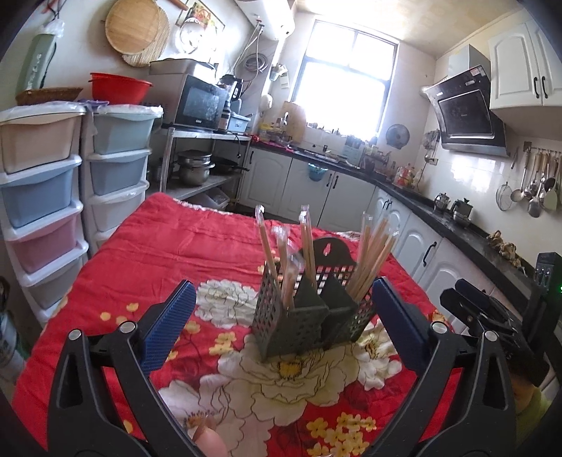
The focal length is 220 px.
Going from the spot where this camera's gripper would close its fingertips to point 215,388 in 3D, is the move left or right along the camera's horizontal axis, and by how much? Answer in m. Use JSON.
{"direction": "left", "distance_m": 0.075}

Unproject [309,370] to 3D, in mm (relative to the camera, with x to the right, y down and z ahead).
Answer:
(40, 197, 242)

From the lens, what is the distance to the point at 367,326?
345 mm

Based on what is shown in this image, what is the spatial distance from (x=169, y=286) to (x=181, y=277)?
0.033 m

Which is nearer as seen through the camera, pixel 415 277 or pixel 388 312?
pixel 388 312

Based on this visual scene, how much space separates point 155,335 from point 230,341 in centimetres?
23.4

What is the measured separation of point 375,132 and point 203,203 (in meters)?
2.082

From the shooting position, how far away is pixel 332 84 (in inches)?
85.98

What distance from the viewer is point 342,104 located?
7.329ft

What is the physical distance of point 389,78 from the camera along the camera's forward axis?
200.4cm

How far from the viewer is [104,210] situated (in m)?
0.627

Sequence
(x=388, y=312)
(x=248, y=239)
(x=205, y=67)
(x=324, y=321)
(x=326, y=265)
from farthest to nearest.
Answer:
1. (x=205, y=67)
2. (x=248, y=239)
3. (x=326, y=265)
4. (x=324, y=321)
5. (x=388, y=312)

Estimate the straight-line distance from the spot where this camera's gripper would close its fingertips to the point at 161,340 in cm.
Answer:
7.9

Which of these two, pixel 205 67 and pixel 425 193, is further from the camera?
pixel 425 193

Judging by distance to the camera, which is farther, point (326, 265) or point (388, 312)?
point (326, 265)

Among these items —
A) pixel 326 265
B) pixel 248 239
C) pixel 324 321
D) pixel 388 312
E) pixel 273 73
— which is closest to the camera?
pixel 388 312

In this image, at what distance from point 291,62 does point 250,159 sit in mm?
1401

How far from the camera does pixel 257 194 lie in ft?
6.895

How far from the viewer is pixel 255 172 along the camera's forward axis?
6.635 feet

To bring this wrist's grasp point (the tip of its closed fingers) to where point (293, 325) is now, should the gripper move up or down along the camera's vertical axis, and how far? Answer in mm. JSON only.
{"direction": "down", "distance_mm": 83}

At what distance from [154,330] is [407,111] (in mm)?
2863

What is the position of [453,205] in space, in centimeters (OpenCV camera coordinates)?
(115.6, -12.6, 110.7)

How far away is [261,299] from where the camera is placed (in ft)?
0.896

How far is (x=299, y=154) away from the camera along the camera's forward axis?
74.64 inches

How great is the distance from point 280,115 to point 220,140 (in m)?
0.783

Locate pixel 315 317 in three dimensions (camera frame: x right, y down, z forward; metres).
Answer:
(0.041, 0.110, 0.239)

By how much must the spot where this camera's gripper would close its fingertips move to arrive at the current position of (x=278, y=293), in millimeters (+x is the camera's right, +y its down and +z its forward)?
(-2, 38, 93)
